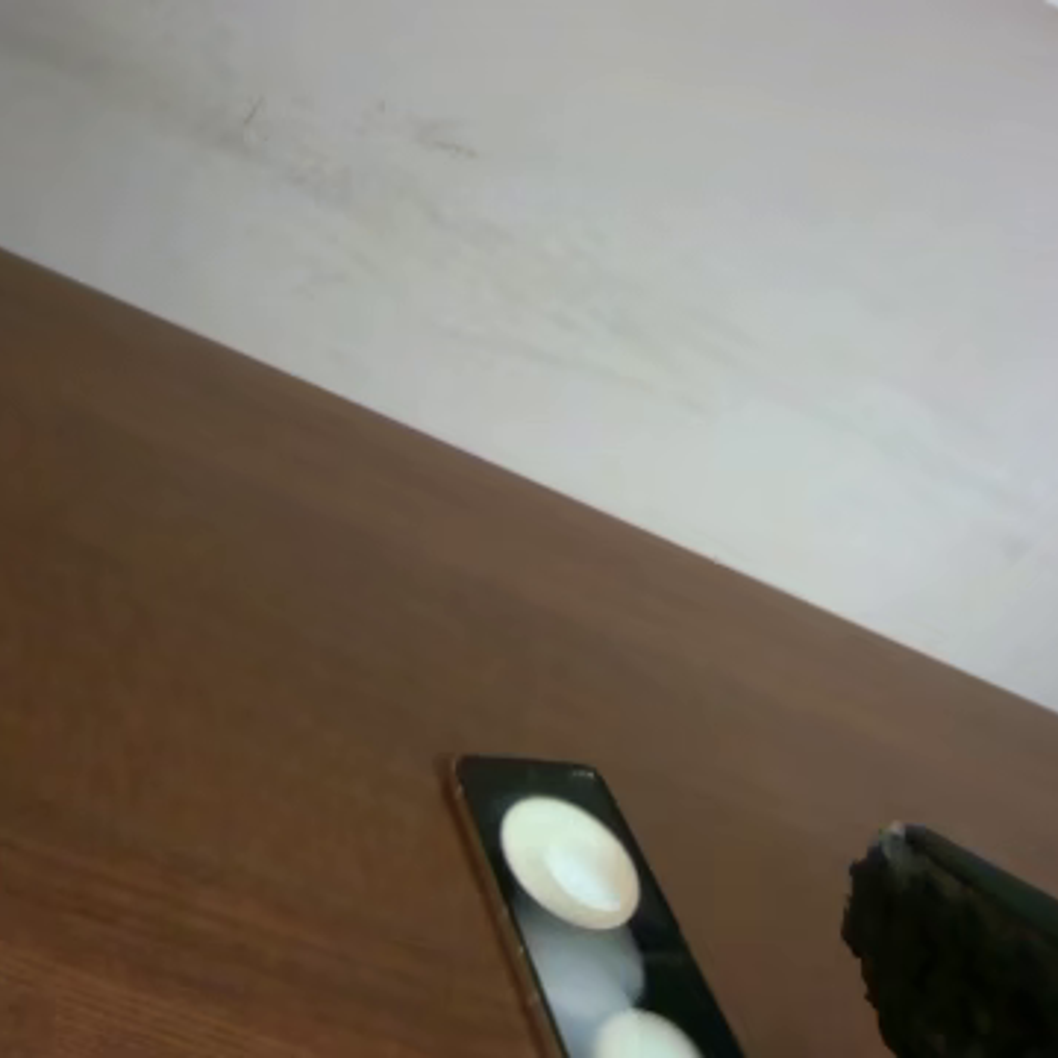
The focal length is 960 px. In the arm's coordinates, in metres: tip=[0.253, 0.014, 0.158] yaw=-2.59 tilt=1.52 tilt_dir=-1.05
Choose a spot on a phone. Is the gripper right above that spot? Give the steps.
Phone: pixel (618, 997)
Spot straight below the gripper: below the picture
Gap right in the picture ≈ 0.136 m
Gap up in the picture ≈ 0.126 m
Picture right, in the arm's axes = (cos(yaw), sin(yaw)) = (cos(-2.59), sin(-2.59)) = (-0.852, -0.524)
Picture up, in the arm's axes = (-sin(yaw), cos(yaw)) = (0.524, -0.852)
Move = gap right × picture right + gap up × picture up = 0.136 × (-0.852, -0.524) + 0.126 × (0.524, -0.852) = (-0.050, -0.179) m
Goal = tip + move = (0.253, 0.014) + (-0.050, -0.179) = (0.203, -0.165) m
Length of the move = √((-0.050)² + (-0.179)²) = 0.186 m
Lined up (within 0.02 m)? 0.186 ≥ 0.02, so no
